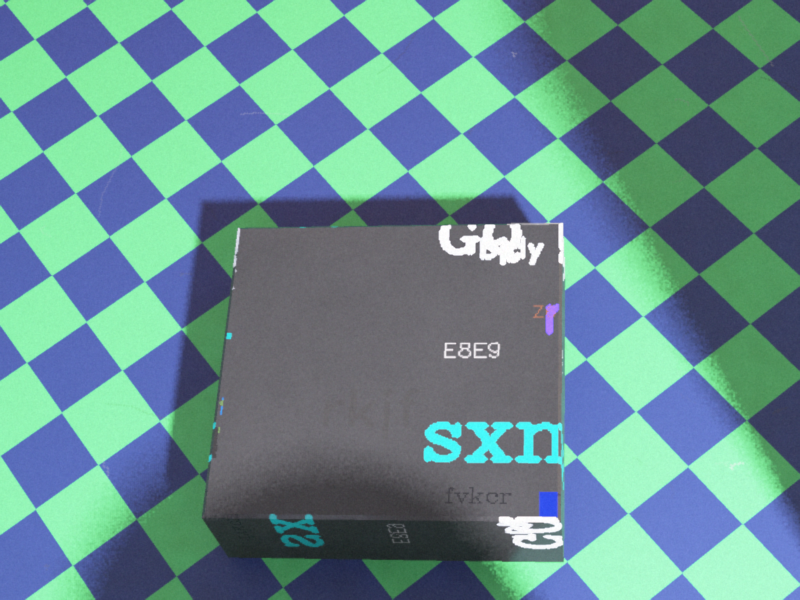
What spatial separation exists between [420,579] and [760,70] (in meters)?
0.173

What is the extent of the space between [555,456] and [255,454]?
0.227 feet

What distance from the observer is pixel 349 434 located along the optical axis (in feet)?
1.130

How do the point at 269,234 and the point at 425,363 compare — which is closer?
the point at 425,363

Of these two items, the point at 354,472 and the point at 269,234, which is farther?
the point at 269,234

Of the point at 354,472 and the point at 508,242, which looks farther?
the point at 508,242

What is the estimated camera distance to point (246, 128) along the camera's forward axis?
1.400ft

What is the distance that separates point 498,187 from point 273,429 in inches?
4.03

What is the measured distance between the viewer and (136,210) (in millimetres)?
418

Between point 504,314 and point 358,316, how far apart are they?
3.5 cm

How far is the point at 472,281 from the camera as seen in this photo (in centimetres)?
36.0

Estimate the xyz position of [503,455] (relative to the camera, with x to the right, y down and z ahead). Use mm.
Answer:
(24, 35, 337)

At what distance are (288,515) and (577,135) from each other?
14.2 cm

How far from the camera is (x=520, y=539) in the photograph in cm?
34.0

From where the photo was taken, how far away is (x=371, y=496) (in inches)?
13.24

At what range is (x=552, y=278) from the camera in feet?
1.173

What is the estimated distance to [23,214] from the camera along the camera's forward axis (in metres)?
0.422

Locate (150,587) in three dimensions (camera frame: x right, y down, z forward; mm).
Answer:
(-61, 70, 363)

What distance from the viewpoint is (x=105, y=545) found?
1.215ft

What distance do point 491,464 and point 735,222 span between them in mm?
105

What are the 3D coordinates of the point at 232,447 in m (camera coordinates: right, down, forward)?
(-0.039, 0.034, 0.346)
